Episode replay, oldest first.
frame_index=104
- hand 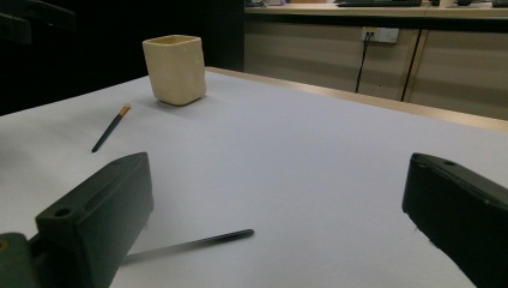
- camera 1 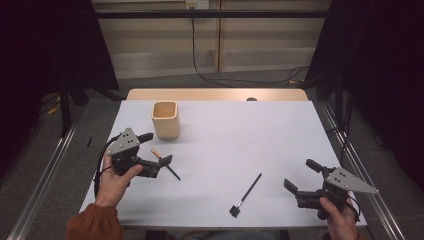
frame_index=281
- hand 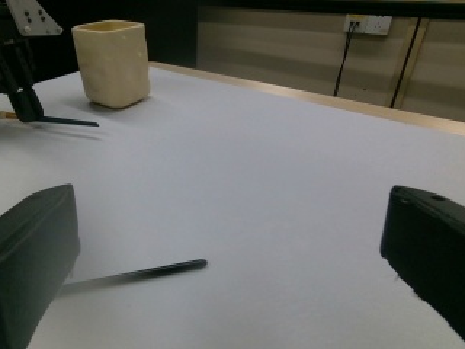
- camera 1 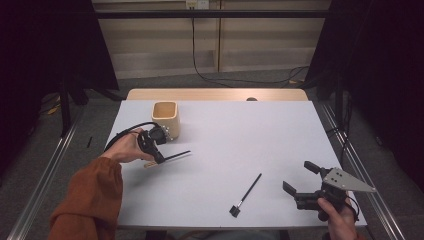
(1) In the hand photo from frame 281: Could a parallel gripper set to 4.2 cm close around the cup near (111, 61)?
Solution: no
